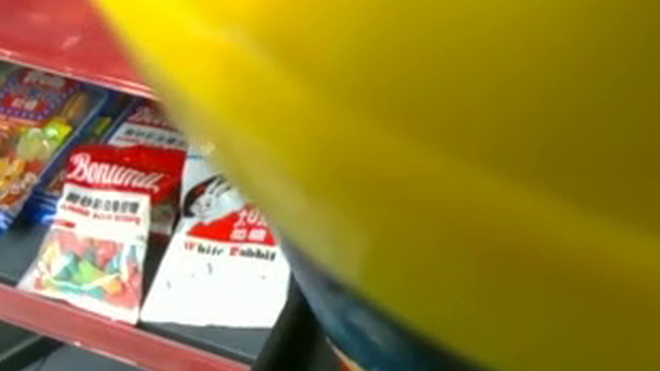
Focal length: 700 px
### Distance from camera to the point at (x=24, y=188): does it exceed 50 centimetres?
yes

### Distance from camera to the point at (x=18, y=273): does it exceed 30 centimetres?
yes

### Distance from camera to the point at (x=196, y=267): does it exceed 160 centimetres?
no

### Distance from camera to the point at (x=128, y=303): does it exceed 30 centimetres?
yes

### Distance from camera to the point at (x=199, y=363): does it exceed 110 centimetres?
no

